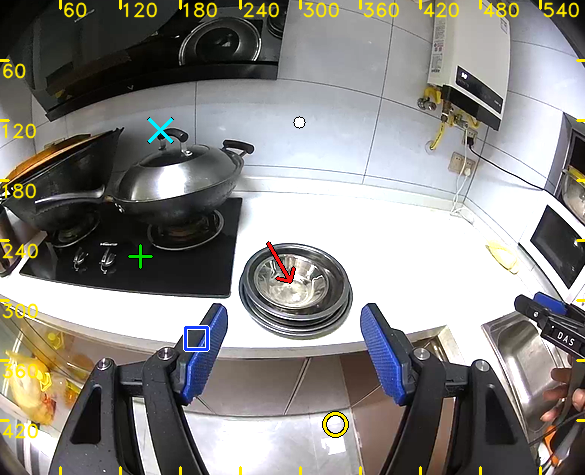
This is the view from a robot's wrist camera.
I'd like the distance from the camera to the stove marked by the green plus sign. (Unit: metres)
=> 0.46 metres
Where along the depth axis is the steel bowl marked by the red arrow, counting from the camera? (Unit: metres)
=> 0.45 metres
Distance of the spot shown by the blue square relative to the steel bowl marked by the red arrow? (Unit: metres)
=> 0.37 metres
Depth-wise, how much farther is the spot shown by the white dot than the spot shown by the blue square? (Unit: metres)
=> 0.60 metres
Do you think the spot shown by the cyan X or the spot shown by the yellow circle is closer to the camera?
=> the spot shown by the cyan X
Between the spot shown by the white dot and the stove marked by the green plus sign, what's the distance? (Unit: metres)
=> 0.60 metres
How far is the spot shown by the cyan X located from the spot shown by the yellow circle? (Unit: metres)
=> 1.42 metres
